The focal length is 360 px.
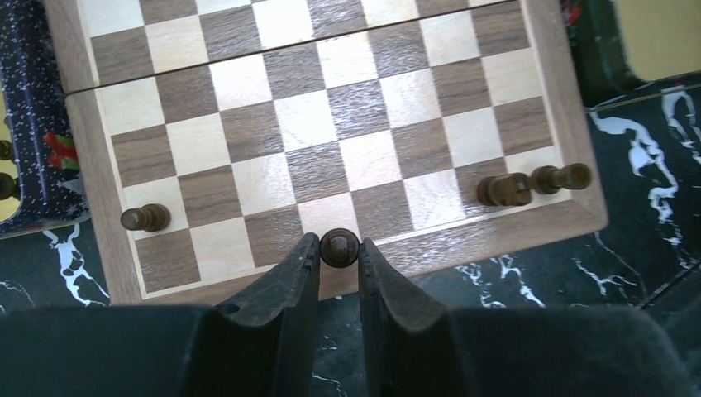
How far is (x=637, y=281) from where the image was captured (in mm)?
233

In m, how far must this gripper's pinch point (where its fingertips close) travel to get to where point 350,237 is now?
0.010

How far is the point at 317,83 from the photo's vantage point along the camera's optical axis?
0.201m

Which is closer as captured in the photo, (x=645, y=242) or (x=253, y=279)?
(x=253, y=279)

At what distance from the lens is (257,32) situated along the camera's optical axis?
0.200 metres

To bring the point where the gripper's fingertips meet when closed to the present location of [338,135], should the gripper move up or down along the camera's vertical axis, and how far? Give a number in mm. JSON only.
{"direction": "up", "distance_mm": 55}

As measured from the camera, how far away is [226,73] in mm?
199

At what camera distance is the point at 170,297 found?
19.6 centimetres

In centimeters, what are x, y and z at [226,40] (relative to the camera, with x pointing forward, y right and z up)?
(20.0, -6.6, 9.1)

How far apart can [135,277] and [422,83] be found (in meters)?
0.194

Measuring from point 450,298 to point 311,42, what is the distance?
0.177 meters

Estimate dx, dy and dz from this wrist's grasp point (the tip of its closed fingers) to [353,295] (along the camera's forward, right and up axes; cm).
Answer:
(7.5, 0.8, -4.1)

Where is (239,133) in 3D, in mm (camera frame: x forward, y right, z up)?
(199, -58, 38)

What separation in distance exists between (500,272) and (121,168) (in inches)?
9.27

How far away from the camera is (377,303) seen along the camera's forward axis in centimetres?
7.8

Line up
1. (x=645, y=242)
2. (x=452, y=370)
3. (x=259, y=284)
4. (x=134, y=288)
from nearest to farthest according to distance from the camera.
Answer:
(x=452, y=370) < (x=259, y=284) < (x=134, y=288) < (x=645, y=242)

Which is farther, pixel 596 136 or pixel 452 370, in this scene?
pixel 596 136

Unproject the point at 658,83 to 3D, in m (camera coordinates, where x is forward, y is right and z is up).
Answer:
(0.184, 0.164, 0.061)

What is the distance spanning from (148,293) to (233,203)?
6.8 cm

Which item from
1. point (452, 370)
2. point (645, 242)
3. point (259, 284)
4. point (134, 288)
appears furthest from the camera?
point (645, 242)

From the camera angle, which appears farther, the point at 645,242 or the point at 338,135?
the point at 645,242

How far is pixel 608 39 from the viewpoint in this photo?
0.606ft

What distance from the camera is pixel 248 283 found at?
19.8 cm

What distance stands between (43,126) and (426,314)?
0.215 metres

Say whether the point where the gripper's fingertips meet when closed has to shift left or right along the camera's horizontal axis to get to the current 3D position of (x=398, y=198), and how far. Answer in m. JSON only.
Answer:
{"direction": "right", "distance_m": 0.033}

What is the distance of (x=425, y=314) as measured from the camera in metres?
0.071

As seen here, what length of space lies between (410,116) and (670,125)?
0.183 meters
